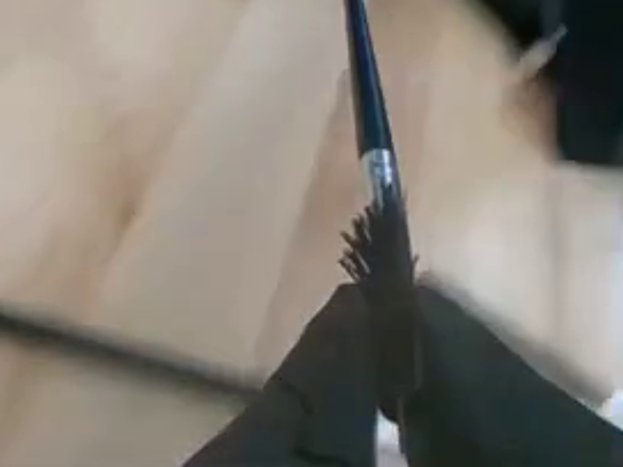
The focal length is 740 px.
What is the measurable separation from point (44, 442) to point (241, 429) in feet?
0.316

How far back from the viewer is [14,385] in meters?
0.148

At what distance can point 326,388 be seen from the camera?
7.3cm

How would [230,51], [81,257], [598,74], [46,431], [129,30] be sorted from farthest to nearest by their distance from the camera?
[230,51]
[129,30]
[81,257]
[46,431]
[598,74]

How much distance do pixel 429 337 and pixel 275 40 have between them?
195mm

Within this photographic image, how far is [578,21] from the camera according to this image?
0.360 feet

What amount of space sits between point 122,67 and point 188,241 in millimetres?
54

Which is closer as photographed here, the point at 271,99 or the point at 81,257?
the point at 81,257

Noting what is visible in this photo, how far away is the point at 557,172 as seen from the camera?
37.4 centimetres

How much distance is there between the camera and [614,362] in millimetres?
321

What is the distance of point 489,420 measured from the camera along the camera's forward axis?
68mm

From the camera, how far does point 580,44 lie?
0.109m

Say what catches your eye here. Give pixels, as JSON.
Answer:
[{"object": "slim makeup brush", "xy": [365, 97]}]

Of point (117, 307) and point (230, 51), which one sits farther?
point (230, 51)

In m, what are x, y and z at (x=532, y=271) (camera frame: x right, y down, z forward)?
(0.092, 0.015, 0.310)

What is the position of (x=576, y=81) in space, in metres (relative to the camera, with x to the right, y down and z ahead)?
(0.039, -0.023, 0.109)

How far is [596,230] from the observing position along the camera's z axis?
1.229 feet
